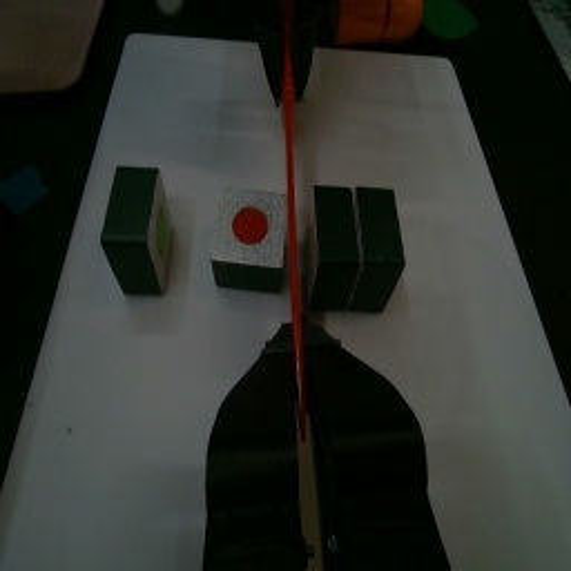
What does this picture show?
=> A dim view of a black gripper over a white board holding dark green blocks that look like toy sushi rolls, one with a red spot on its speckled white top.
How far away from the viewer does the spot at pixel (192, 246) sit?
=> 191mm
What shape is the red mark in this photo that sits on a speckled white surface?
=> A circle
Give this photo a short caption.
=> Green-sided blocks on a white board
